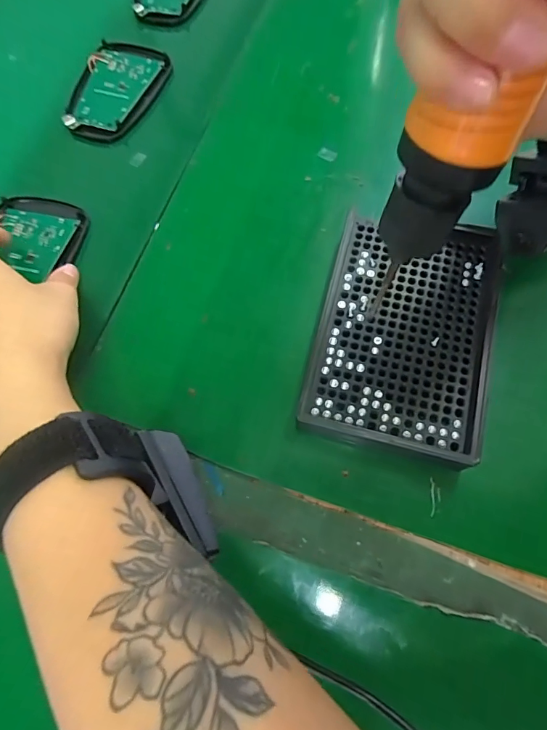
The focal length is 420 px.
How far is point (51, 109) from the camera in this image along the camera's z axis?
33.52 inches

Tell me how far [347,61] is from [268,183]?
137 millimetres

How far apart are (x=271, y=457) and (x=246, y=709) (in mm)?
139

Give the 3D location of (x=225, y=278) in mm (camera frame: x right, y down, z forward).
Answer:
(-30, -56, 269)

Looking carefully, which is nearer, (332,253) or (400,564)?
(400,564)

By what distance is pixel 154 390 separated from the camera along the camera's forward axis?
0.802 feet

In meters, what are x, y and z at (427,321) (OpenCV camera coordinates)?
(0.087, -0.024, 0.236)

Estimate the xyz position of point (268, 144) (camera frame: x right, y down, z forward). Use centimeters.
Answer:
(-0.3, -16.0, 30.5)

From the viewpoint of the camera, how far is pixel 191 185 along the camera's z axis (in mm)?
299

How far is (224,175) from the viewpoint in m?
0.296

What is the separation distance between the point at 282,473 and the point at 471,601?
4.24 inches

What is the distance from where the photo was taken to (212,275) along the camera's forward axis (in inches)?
10.65

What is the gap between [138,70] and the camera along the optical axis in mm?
334

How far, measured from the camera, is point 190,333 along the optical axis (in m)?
0.257

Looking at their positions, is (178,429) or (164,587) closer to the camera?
(164,587)

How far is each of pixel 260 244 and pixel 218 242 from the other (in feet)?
0.093

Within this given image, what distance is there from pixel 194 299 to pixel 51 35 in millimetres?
859

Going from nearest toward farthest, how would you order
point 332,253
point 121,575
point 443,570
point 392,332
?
point 121,575
point 443,570
point 392,332
point 332,253

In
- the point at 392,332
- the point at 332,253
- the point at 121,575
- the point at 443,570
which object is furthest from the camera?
the point at 332,253

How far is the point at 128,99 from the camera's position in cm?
32.3

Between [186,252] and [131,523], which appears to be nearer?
[131,523]

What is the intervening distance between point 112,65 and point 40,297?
237mm

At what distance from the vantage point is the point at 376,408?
221 millimetres
